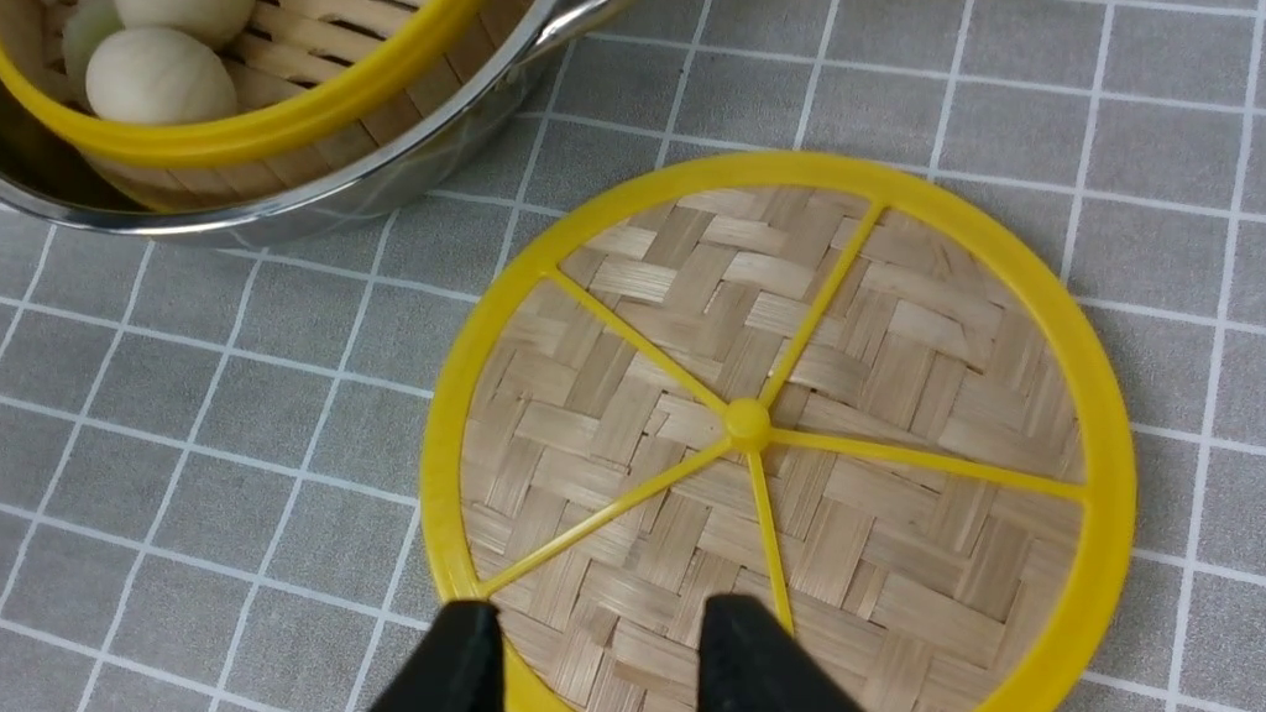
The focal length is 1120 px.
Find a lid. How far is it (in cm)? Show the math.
Location: (773, 364)
Endpoints: (424, 510), (1130, 441)
Size in the image = √((1130 − 424)² + (510 − 441)²) = 709 px
Actual size ≈ 22.4 cm
Depth = focal length × actual size / size in the image = 1120 × 22.4 / 709 = 35.4 cm
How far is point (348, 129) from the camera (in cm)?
37.8
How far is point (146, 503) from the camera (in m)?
0.431
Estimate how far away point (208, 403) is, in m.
0.440
